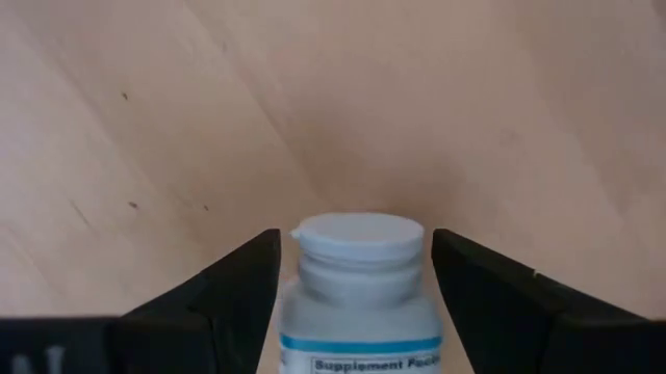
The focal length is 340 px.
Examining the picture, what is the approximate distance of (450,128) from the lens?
0.13 m

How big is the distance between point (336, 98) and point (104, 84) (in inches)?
3.15

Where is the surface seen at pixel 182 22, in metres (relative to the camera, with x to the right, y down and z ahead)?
(-0.050, -0.056, 0.115)

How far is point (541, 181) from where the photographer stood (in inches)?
5.14

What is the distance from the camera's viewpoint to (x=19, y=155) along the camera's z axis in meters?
0.12

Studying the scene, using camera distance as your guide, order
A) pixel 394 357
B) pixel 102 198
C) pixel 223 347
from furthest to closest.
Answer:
pixel 102 198, pixel 394 357, pixel 223 347

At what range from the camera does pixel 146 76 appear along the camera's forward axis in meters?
0.12

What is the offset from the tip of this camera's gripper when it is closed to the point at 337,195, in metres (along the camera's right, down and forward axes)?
(-0.008, -0.015, 0.017)

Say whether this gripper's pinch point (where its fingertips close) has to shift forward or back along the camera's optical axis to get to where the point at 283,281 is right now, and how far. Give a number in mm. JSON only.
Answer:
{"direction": "forward", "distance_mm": 19}

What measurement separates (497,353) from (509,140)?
0.08m

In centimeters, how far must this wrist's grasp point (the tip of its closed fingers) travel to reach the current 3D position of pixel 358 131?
4.1

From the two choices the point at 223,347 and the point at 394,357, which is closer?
the point at 223,347

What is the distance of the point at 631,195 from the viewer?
134mm

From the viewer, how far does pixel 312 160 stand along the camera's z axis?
12.4 cm

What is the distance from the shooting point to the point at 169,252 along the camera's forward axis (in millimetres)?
124

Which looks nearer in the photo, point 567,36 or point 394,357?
point 394,357

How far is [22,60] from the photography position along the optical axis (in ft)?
0.37

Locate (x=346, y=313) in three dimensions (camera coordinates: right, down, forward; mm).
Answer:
(5, 37, 99)

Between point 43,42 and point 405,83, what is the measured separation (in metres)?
0.12

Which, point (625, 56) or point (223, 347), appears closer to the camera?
point (223, 347)

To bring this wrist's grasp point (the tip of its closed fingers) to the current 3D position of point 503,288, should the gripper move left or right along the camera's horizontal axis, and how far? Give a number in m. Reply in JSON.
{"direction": "right", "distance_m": 0.027}

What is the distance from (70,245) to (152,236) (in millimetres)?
29

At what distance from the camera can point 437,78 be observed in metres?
0.12

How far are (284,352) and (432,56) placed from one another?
0.11 metres

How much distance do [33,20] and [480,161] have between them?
162 millimetres

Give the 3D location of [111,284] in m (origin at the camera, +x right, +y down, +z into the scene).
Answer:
(-0.081, 0.036, 0.124)

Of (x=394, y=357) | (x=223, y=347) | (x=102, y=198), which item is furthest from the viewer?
(x=102, y=198)
